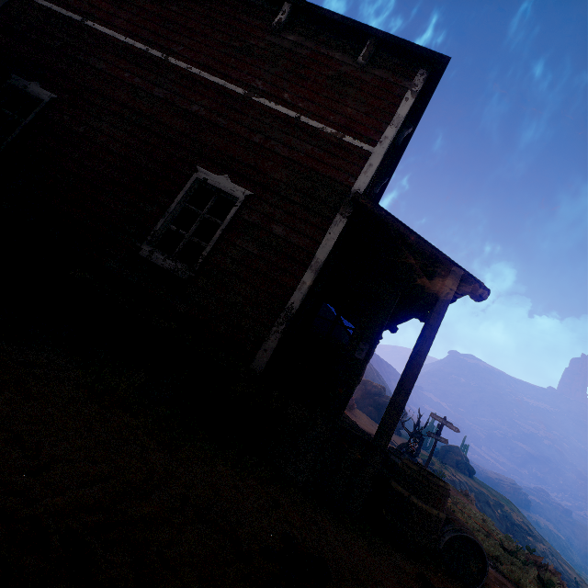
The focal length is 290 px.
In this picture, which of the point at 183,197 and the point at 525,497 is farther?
the point at 525,497

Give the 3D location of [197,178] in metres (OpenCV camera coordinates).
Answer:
(-1.57, -1.87, 4.77)

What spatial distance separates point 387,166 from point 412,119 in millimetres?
1588

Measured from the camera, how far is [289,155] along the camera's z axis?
16.0ft

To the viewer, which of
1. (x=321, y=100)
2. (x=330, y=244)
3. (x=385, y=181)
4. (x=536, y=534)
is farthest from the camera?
(x=536, y=534)

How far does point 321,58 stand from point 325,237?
3.58m

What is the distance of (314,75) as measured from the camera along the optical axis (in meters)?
5.29

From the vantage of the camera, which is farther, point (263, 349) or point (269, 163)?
point (269, 163)

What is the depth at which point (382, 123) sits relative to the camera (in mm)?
5027

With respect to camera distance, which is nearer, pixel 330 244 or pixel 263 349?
pixel 263 349

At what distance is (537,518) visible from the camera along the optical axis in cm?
7088

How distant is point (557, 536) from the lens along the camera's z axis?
6925cm

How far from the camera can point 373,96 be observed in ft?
17.0

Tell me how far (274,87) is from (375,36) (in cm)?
203

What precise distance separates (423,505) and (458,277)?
2948mm

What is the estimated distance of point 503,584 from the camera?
14.8 ft

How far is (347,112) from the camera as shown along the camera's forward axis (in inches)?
200

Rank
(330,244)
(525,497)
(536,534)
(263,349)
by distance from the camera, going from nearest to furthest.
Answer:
(263,349) < (330,244) < (536,534) < (525,497)

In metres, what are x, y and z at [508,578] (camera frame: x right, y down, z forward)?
(4.00, 5.30, 5.48)

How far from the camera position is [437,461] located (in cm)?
3528

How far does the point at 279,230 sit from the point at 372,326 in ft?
6.91

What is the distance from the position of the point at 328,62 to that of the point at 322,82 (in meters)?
0.47

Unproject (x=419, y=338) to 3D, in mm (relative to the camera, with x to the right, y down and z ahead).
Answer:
(1718, 610, 4027)
